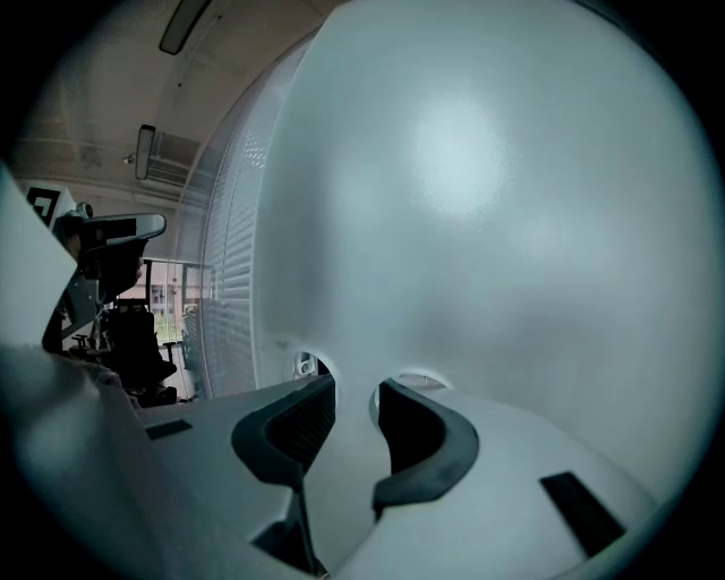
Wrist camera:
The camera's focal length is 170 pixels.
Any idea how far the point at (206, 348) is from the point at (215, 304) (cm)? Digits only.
19

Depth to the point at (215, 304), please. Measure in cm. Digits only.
38

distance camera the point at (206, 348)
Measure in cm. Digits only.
42

